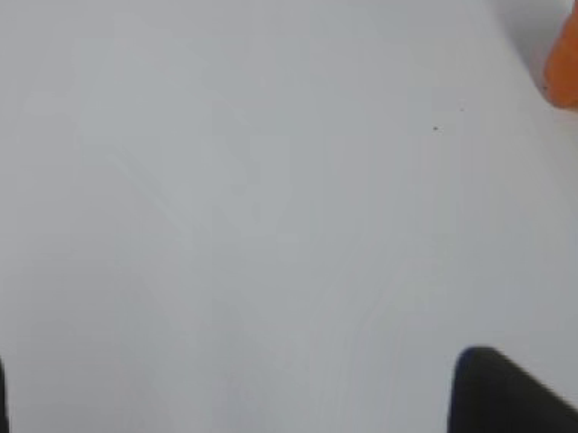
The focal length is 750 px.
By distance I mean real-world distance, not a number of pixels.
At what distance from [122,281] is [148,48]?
192 mm

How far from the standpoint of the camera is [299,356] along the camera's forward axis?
1.118 feet

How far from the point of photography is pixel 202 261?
0.370m

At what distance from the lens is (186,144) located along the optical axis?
426 millimetres

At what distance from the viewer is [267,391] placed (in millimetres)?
328

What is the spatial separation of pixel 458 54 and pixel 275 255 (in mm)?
213

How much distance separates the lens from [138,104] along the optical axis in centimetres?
44.7

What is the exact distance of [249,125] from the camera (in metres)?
0.441

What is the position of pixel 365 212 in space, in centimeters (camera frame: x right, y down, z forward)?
(4.0, -0.2, 40.1)

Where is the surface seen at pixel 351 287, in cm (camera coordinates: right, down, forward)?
(3.0, 3.4, 36.7)

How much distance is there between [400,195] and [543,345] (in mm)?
103

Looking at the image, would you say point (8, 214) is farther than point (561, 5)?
No

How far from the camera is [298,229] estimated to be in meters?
0.389

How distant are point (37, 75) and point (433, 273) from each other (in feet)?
0.886

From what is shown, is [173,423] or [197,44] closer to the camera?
[173,423]

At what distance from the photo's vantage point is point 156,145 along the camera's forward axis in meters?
0.423

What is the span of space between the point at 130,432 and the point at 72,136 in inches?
7.37

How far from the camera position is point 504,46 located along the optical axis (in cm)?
51.1

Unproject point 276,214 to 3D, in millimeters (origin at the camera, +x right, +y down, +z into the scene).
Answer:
(-6, -1, 395)

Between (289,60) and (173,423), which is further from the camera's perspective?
(289,60)

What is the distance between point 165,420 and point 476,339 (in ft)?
0.481
